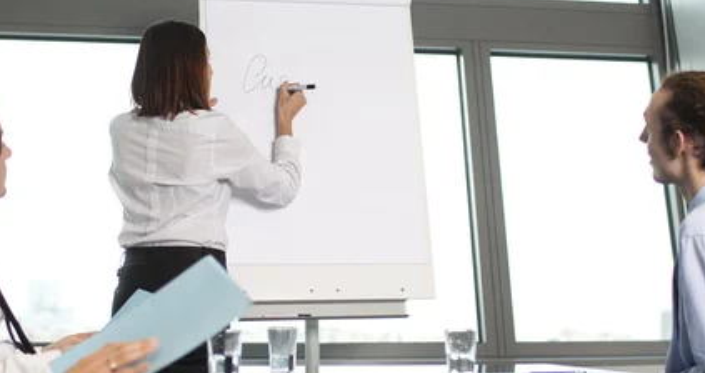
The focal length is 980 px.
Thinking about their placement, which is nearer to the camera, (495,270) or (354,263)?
(354,263)

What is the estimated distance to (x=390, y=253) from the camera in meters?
2.88

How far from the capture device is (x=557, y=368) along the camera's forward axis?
2.34 m

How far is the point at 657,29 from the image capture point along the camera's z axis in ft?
14.7

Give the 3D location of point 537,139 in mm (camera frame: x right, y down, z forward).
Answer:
(816, -210, 4347)

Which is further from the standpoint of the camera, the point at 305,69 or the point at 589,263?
the point at 589,263

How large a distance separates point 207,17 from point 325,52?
0.38 meters

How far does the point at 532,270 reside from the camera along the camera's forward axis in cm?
425

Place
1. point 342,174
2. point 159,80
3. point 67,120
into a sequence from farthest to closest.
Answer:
1. point 67,120
2. point 342,174
3. point 159,80

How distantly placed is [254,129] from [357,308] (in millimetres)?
607

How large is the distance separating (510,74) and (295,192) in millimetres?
1946

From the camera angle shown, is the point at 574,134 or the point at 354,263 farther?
the point at 574,134

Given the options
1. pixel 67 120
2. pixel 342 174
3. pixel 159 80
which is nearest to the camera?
pixel 159 80

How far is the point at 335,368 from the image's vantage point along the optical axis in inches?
156

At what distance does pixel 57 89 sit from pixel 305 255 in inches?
63.7

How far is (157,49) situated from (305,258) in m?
0.75

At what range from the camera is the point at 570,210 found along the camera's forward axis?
170 inches

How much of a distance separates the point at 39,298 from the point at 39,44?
1.03 metres

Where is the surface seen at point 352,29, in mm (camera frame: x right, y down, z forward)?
(0, -502, 3119)

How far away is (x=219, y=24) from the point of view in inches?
119

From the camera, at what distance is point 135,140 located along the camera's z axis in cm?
246

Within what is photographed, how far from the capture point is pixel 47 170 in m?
3.83

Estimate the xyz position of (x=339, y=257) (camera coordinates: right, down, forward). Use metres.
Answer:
(-0.04, 0.21, 2.84)
